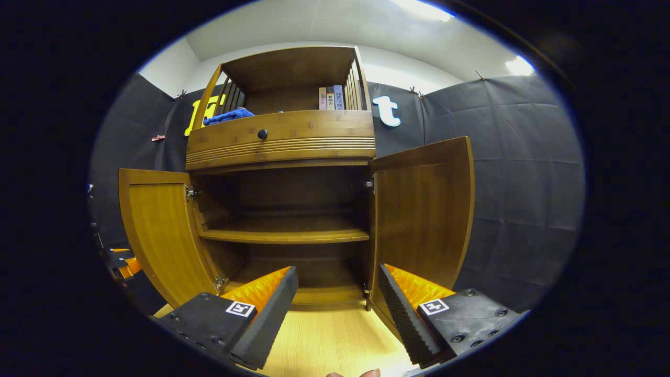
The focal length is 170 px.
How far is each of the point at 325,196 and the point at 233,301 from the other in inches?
28.73

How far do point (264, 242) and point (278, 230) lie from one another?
0.095 m

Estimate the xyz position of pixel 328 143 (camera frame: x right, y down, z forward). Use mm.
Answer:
(-19, -139, 398)

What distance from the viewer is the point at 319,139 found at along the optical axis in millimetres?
396

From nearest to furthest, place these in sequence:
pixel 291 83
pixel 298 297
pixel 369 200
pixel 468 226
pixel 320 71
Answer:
1. pixel 468 226
2. pixel 369 200
3. pixel 298 297
4. pixel 320 71
5. pixel 291 83

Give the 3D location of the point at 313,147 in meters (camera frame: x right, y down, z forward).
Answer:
(-0.056, -0.126, 0.395)

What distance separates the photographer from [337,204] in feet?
2.632

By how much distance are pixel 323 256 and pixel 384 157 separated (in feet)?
2.255

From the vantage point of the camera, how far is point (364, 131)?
407 millimetres

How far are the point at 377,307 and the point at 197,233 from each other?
63.0cm

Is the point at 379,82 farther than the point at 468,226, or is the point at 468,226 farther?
the point at 379,82

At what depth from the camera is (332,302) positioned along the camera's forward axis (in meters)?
0.473

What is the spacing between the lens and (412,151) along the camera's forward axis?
25.1cm

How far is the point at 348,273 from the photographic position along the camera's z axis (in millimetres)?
675

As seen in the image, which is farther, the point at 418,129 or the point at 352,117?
the point at 418,129

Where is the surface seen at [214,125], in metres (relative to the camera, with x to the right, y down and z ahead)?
(-0.368, -0.228, 0.367)

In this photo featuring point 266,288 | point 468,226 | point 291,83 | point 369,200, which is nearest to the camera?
point 266,288

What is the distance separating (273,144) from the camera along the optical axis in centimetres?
38.6

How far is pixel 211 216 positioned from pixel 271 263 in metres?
0.420

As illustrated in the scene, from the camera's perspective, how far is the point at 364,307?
51.2 cm

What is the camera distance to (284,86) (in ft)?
2.354

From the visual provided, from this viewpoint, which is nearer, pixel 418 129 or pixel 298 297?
pixel 298 297

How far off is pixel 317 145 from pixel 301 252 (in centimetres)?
64.8
